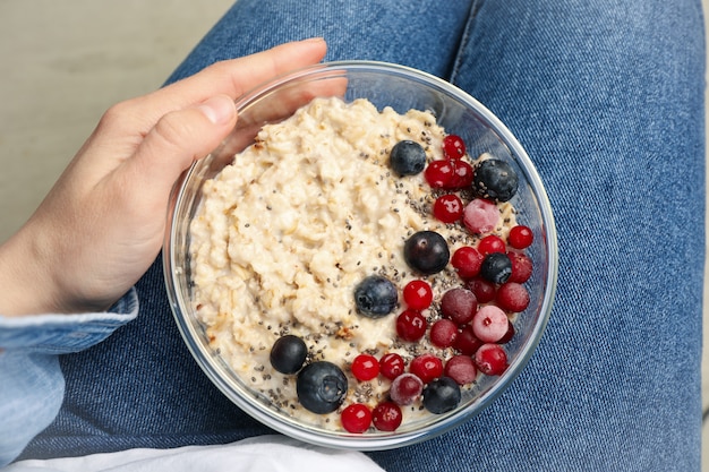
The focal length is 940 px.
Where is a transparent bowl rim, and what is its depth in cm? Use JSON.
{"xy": [432, 427], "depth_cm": 36.6}
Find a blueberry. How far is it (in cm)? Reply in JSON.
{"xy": [321, 387], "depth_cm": 34.8}
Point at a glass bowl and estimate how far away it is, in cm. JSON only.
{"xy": [381, 95], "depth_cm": 41.6}
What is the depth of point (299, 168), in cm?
37.4
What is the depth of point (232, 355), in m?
0.37
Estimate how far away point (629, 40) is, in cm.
43.9
